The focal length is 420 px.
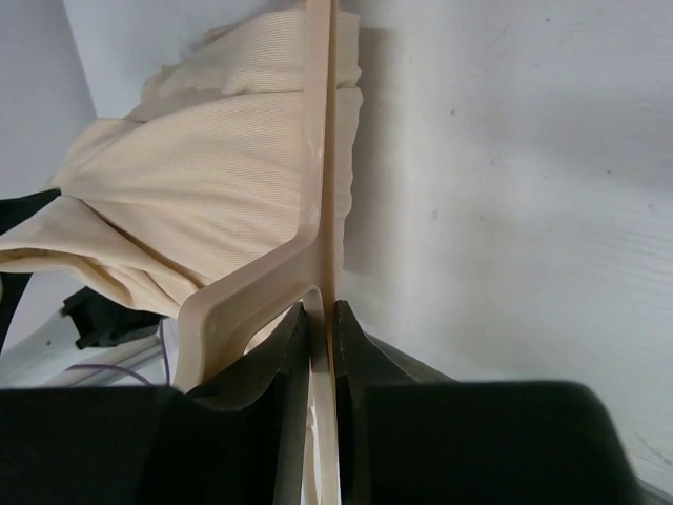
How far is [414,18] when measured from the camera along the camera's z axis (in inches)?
8.08

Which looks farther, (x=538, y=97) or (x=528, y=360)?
(x=528, y=360)

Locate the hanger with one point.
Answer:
(319, 126)

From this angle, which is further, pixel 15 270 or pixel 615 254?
pixel 15 270

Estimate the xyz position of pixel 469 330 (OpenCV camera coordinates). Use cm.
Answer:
(7.9, 4.6, 25.2)

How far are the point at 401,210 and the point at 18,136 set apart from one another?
26.91 inches

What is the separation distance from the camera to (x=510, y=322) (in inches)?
9.02

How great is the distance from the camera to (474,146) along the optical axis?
0.679 ft

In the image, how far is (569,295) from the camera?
199 mm

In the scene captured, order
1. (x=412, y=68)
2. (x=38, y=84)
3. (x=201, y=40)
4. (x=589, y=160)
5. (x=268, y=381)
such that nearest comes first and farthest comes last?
(x=268, y=381) < (x=589, y=160) < (x=412, y=68) < (x=201, y=40) < (x=38, y=84)

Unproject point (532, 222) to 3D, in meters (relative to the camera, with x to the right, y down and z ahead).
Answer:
(0.094, -0.016, 0.200)

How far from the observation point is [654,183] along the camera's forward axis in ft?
0.52

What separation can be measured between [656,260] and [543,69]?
0.300 feet

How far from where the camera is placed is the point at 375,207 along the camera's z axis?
0.887ft

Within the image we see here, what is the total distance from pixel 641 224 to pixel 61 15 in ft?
2.63

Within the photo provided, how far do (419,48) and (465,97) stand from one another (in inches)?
1.40

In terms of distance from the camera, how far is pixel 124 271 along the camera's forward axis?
0.28 metres

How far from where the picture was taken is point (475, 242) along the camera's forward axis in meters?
0.23
